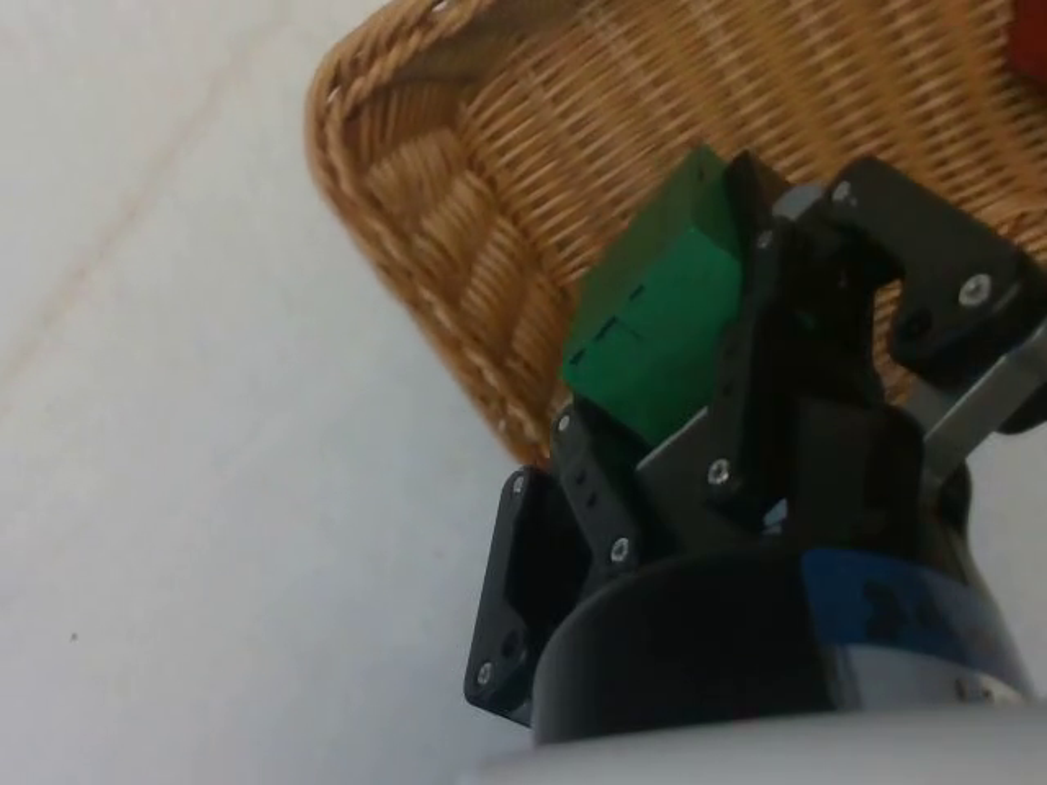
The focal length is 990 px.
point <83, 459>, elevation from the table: 0.0 centimeters
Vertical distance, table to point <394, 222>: 5.9 centimeters
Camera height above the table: 34.6 centimeters
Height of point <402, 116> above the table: 4.1 centimeters
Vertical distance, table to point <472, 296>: 4.9 centimeters
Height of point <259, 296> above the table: 0.0 centimeters
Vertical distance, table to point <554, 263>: 1.5 centimeters
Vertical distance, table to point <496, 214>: 1.8 centimeters
